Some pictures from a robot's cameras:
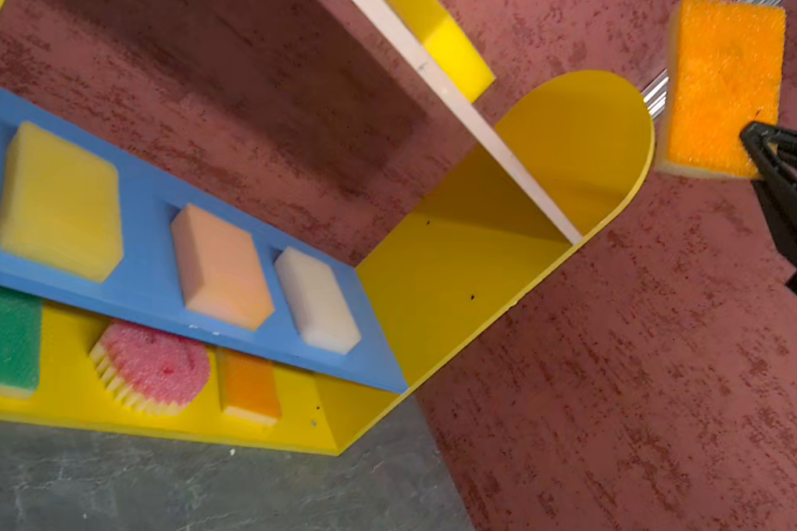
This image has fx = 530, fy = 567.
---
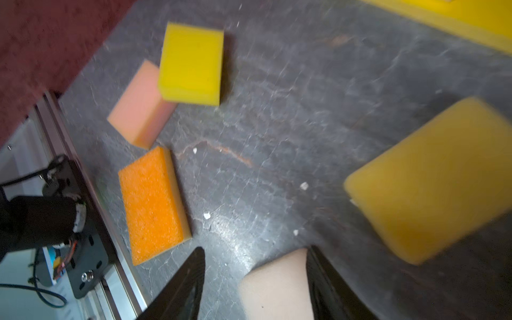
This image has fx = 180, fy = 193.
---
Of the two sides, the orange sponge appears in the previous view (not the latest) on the right.
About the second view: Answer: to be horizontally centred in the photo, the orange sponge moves right.
